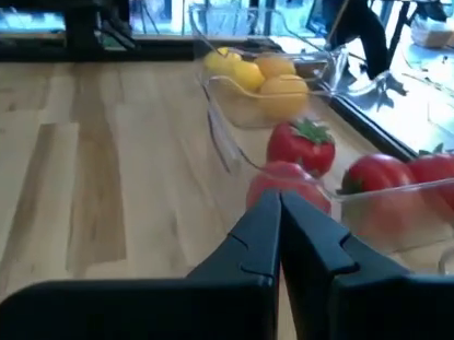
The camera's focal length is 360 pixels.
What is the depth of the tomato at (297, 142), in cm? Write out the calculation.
Actual span ≈ 6.5 cm
Endpoints: (271, 134), (334, 155)
Apparent span = √((334 - 271)² + (155 - 134)²) = 66 px
Distance from the camera = focal length × actual span / apparent span = 360 × 6.5 / 66 = 35.5 cm
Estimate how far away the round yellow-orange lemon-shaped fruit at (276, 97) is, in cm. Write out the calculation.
Actual span ≈ 6.8 cm
Endpoints: (259, 97), (307, 97)
Apparent span = 307 - 259 = 48 px
Distance from the camera = focal length × actual span / apparent span = 360 × 6.8 / 48 = 51.0 cm
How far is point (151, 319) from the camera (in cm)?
3.5
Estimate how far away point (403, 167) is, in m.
0.30
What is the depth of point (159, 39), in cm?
71.7
